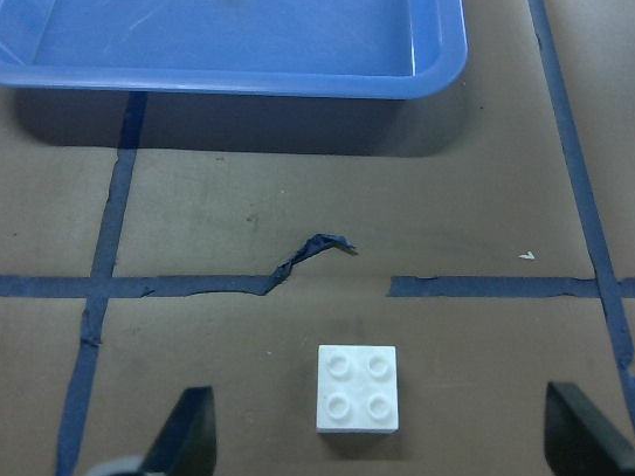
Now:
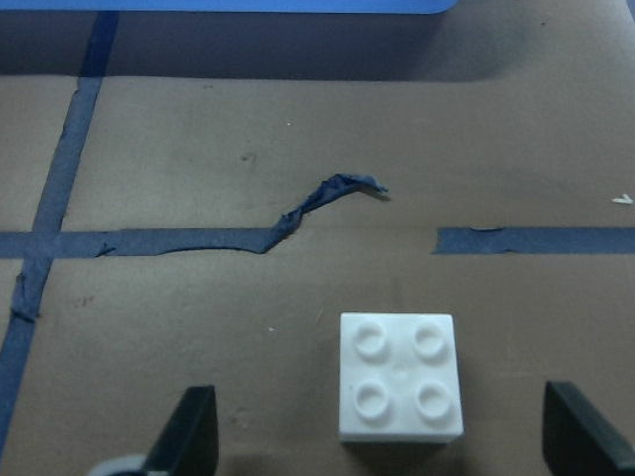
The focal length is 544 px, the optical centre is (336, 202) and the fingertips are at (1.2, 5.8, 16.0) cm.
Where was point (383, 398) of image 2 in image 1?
[346, 405]
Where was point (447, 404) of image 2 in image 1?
[388, 409]
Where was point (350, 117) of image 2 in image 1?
[329, 186]
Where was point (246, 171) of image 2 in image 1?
[250, 230]
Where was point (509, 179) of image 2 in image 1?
[446, 238]
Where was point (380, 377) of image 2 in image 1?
[344, 390]
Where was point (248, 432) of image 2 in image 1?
[253, 426]
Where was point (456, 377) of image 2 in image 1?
[396, 390]
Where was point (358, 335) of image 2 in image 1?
[330, 361]
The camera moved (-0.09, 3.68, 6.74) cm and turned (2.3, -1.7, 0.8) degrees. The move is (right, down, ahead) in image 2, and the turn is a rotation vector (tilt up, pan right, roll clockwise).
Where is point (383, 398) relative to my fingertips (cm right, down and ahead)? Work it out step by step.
In image 1: (346, 405)
Lens distortion: small
Without the rotation = (346, 405) rotated by (-2.3, 1.7, -0.8) degrees = (365, 430)
Shift in y = 430 - 398 = 32 px
Pixels from centre = 430 - 202 = 228 px
Depth = (focal length · move down - pixels from centre · move ahead) / shift = (544 · 3.68 - 228 · 6.74) / 32 = (2001.92 - 1536.72) / 32 = 465.2 / 32 = 14.5 cm
Right of the camera = (x - centre x) · depth / focal length = (383 - 336) · 14.5 / 544 = 1.3 cm
Down from the camera = (y - centre y) · depth / focal length = (398 - 202) · 14.5 / 544 = 5.2 cm
From the fingertips = (right, down, depth) - fingertips = (1.3, 5.2, 14.5) - (1.2, 5.8, 16.0) = (0.1, -0.6, -1.5) cm
Between the fingers? yes
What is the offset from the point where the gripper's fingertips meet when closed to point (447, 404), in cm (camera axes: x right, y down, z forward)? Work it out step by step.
In image 1: (388, 409)
Lens distortion: small
Without the rotation = (388, 409) rotated by (-2.3, 1.7, -0.8) degrees = (408, 434)
Shift in x = 408 - 447 = -39 px
Pixels from centre = 408 - 336 = 72 px
Depth = (focal length · move right - pixels from centre · move ahead) / shift = (544 · (-0.09) - 72 · 6.74) / (-39) = (-48.96 - 485.28) / (-39) = -534.24 / (-39) = 13.7 cm
Right of the camera = (x - centre x) · depth / focal length = (447 - 336) · 13.7 / 544 = 2.8 cm
Down from the camera = (y - centre y) · depth / focal length = (404 - 202) · 13.7 / 544 = 5.1 cm
From the fingertips = (right, down, depth) - fingertips = (2.8, 5.1, 13.7) - (1.2, 5.8, 16.0) = (1.6, -0.7, -2.3) cm
Between the fingers? yes
